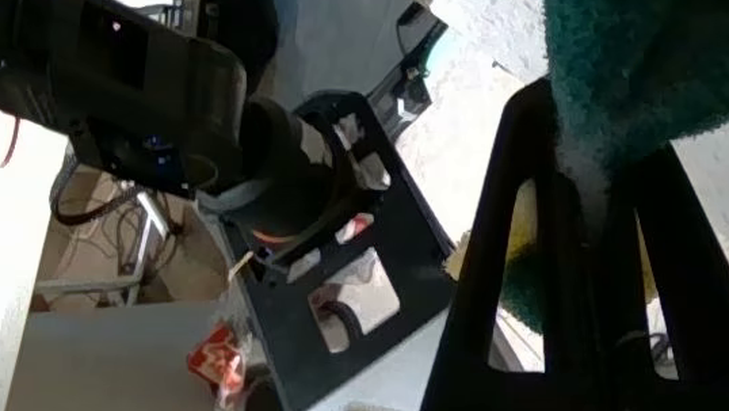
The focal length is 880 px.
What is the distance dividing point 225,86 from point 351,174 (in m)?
0.134

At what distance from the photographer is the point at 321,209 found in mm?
635

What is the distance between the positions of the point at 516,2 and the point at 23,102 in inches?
10.97

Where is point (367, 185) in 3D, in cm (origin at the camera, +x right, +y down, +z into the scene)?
(0.5, -1.5, 64.5)

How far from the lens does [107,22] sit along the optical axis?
503mm

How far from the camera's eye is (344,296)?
0.625 m

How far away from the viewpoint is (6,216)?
1437mm

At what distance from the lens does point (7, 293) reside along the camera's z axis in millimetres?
1425

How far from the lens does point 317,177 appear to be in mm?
623

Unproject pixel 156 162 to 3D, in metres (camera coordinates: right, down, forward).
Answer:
(-0.118, -0.026, 0.532)

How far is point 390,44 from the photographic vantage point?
2010mm

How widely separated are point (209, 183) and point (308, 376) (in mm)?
147

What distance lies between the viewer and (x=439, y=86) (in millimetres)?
1875

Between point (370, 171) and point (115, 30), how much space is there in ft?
0.705

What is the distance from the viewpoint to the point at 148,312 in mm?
2194

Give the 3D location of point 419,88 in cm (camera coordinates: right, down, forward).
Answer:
(12.6, -25.7, 192.1)
